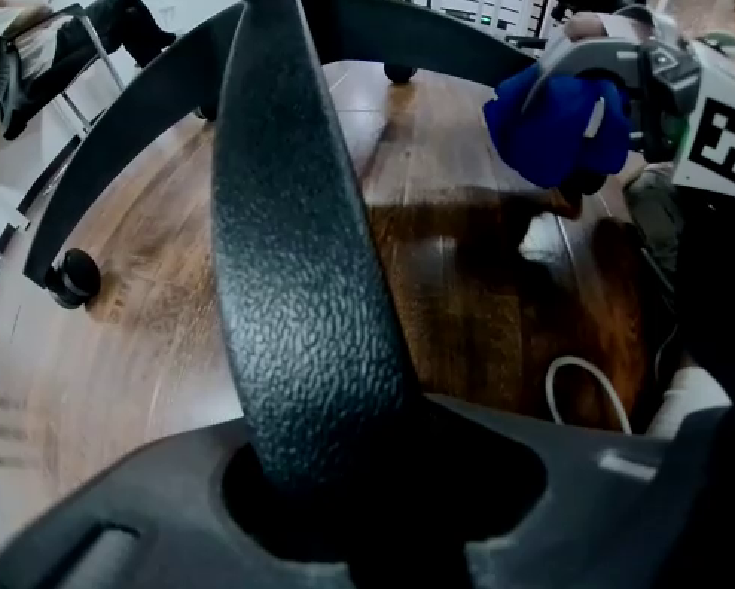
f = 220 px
Question: How much farther than the black chair leg @ column 301, row 258 is the spot at pixel column 476, row 304 from the camera?
Answer: Estimated 7.4 centimeters.

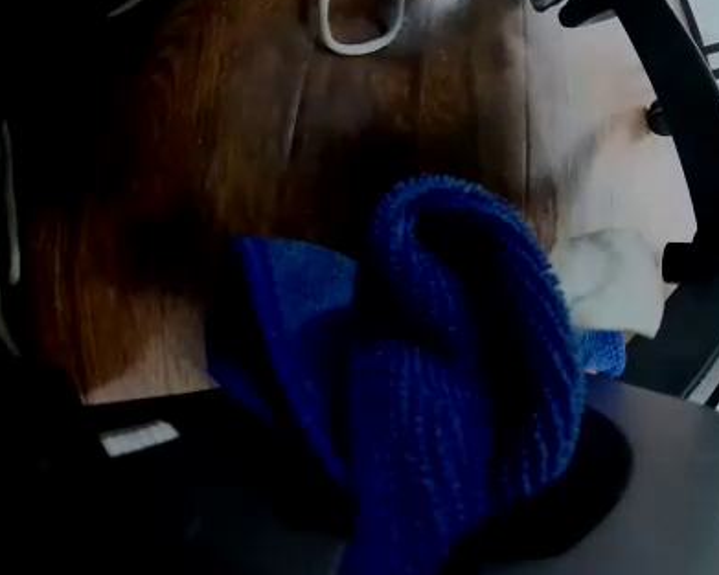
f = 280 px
Question: How much farther than the spot at pixel column 195, row 140 is the spot at pixel column 462, row 68 from the camera?
Answer: Estimated 2.6 centimeters.

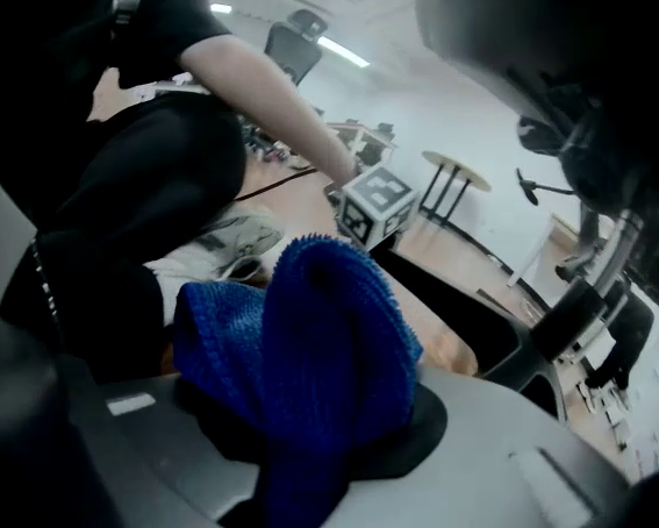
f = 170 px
Question: How much farther than the spot at pixel column 208, row 128 is the spot at pixel column 485, row 235 from the camera?
Answer: Estimated 168.6 centimeters.

